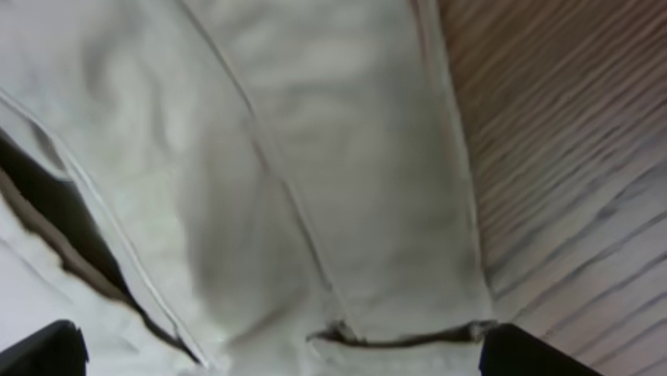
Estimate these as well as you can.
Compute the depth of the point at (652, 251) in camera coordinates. 0.162m
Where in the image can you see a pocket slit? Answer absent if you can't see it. (36, 205)
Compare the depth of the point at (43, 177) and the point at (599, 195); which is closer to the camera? the point at (599, 195)
